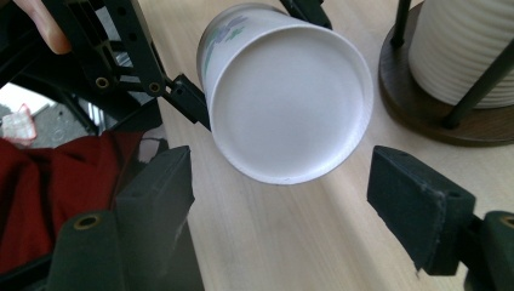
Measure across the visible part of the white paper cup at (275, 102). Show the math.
Actual size ~ 5.2 cm
Opposite edges: (247, 174), (307, 23)
Apparent size = sqrt((307 - 247)**2 + (174 - 23)**2) = 162 px
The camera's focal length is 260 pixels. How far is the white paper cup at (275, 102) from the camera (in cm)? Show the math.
Distance = focal length * actual size / apparent size = 260 * 5.2 / 162 = 8.3 cm
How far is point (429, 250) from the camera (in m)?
0.066
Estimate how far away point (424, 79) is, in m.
0.156
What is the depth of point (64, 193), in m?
0.286
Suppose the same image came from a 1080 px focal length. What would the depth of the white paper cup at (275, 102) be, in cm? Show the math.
Distance = focal length * actual size / apparent size = 1080 * 5.2 / 162 = 34.7 cm
